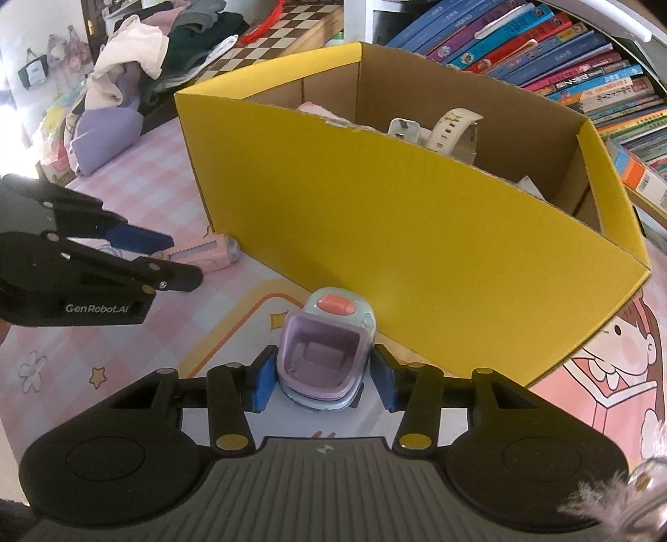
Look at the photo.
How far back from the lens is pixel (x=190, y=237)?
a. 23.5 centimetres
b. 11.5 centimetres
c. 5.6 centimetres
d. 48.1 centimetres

a. 23.5 centimetres

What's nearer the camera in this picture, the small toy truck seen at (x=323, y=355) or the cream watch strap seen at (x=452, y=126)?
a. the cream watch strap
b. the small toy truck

b. the small toy truck

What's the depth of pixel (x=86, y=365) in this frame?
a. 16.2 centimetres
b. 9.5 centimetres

a. 16.2 centimetres

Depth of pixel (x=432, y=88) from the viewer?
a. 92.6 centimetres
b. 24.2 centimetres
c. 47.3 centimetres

b. 24.2 centimetres

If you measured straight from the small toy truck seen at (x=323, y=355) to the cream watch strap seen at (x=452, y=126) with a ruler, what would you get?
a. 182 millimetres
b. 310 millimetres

a. 182 millimetres

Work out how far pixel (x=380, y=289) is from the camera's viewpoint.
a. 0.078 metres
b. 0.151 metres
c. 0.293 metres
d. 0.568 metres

b. 0.151 metres

